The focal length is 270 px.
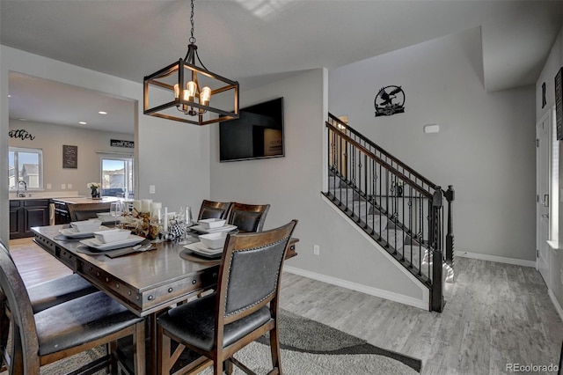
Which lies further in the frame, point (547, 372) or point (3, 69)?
point (3, 69)

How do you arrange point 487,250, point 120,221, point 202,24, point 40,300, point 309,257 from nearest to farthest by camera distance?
point 40,300, point 120,221, point 202,24, point 309,257, point 487,250

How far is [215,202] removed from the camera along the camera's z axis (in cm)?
289

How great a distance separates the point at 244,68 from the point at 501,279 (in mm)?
4225

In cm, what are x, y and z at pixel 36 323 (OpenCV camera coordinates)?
(-118, 65, 131)

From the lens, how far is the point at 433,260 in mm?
2654

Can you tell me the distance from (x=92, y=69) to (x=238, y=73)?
6.08 ft

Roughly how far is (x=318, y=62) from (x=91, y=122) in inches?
231

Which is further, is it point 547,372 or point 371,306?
point 371,306

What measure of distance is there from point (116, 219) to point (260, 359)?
59.8 inches

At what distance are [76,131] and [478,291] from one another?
347 inches

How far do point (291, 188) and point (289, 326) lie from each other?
190cm

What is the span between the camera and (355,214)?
137 inches

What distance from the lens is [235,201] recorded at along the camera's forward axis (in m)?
4.55

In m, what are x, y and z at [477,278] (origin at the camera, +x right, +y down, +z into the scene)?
(2.51, 1.17, 3.50)

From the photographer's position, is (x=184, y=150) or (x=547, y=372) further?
(x=184, y=150)

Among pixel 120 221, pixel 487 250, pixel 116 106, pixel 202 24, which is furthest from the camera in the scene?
pixel 116 106

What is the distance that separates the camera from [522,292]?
3.03 metres

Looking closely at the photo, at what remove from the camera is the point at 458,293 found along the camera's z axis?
304 centimetres

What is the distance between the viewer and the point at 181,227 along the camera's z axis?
198 cm

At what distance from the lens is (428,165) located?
4723 mm

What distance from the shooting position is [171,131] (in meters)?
4.38

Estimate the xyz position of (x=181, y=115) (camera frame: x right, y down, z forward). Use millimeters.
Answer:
(-1679, -1206, 4586)
